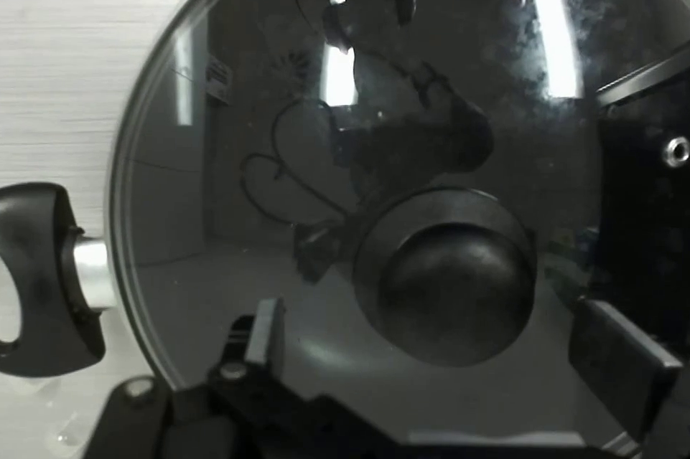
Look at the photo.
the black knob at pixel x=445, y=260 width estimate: 5.3 cm
